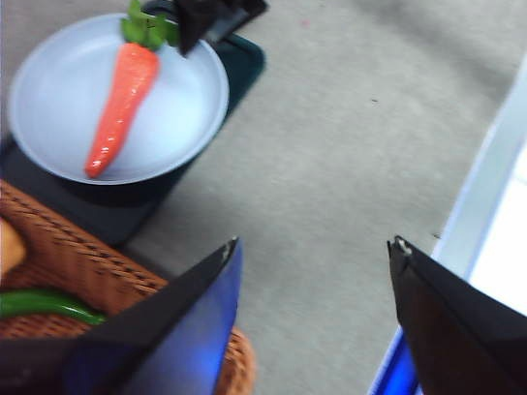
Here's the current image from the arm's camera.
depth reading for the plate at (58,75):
46 centimetres
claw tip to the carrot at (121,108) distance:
36 centimetres
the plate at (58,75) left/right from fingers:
left 27 centimetres
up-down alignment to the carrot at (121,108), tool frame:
down 3 centimetres
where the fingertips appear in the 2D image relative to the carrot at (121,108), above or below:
below
